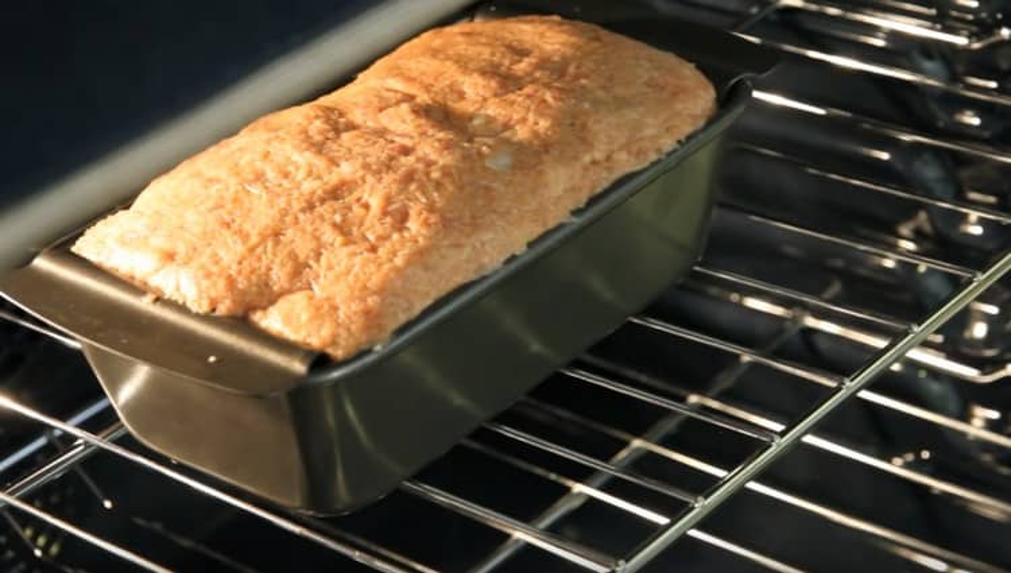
**the depth at the baked bread loaf in metres?**
0.74 metres

